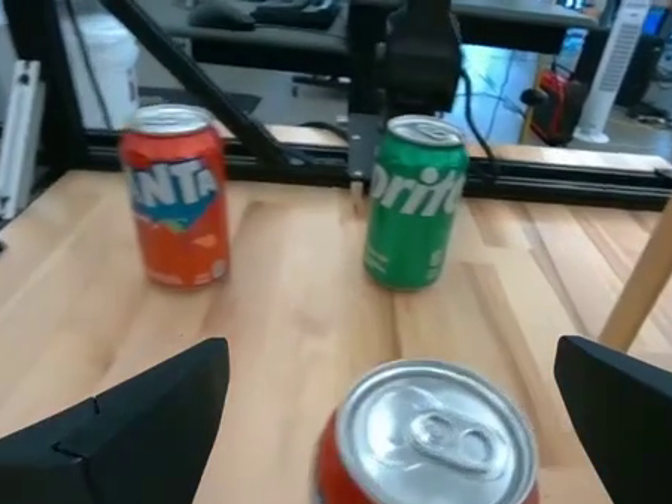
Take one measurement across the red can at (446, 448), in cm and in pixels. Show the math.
Actual span: about 6.0 cm
Opposite edges: (318, 448), (534, 448)
Apparent span = 534 - 318 = 216 px
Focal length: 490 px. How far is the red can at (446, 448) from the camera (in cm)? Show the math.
Depth = focal length * actual span / apparent span = 490 * 6.0 / 216 = 13.6 cm
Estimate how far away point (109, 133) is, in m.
0.548
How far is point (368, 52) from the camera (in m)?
0.873
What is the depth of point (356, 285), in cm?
38.9
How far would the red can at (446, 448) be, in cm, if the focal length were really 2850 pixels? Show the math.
Depth = focal length * actual span / apparent span = 2850 * 6.0 / 216 = 79.2 cm
